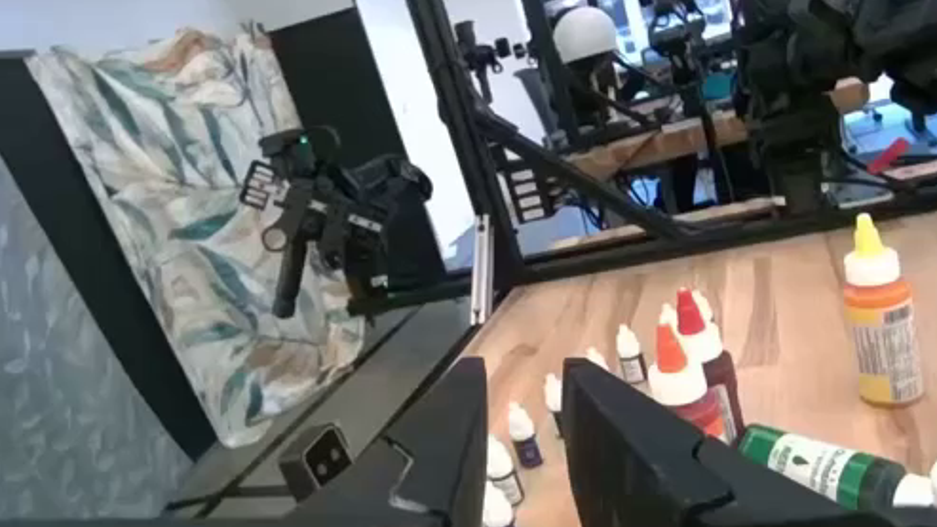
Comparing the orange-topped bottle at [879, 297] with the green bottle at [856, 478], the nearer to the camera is the green bottle.
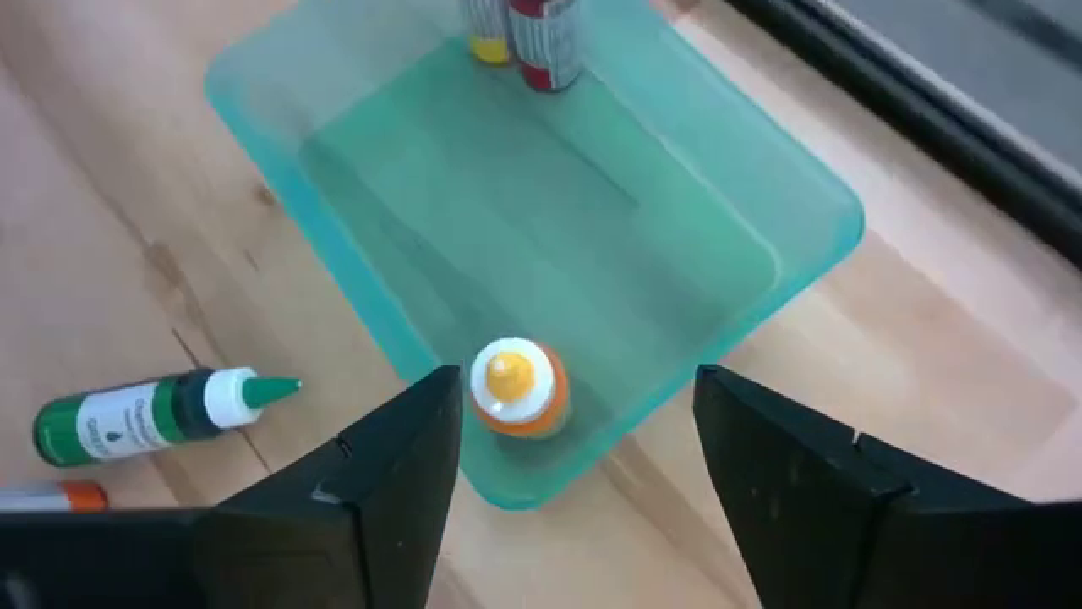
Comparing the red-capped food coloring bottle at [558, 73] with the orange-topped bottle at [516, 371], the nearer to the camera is the orange-topped bottle.
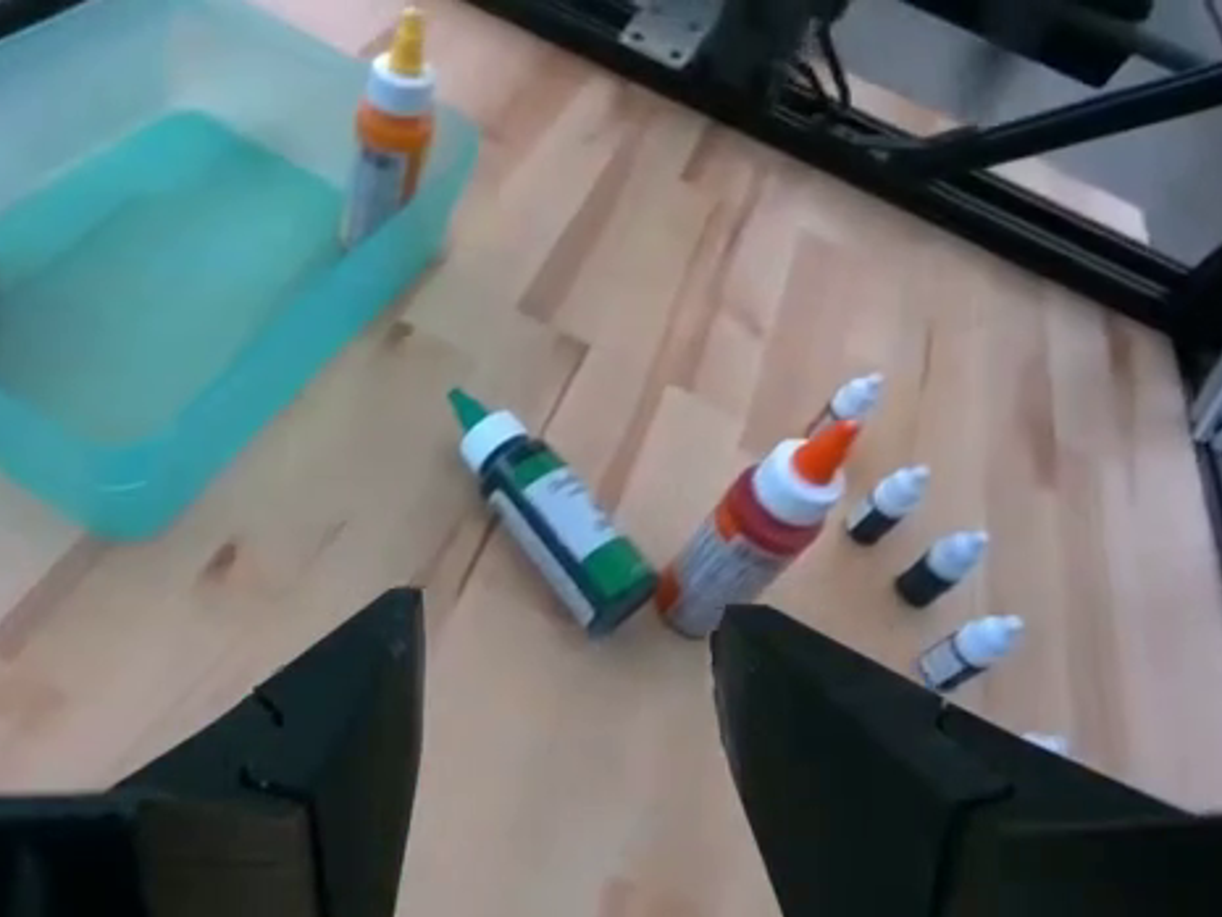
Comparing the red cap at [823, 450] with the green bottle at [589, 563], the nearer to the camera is the red cap.
